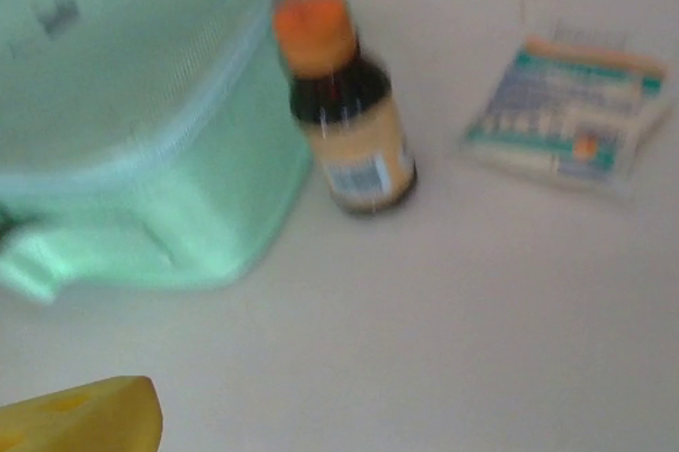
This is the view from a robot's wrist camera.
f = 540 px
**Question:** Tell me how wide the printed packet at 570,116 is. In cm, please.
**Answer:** 8 centimetres

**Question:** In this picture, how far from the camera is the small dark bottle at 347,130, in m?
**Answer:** 0.21 metres

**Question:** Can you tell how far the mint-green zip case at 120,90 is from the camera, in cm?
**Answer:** 21 centimetres

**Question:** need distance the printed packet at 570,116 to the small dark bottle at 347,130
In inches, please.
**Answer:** 4 inches

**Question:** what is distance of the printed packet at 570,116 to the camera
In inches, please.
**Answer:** 10 inches

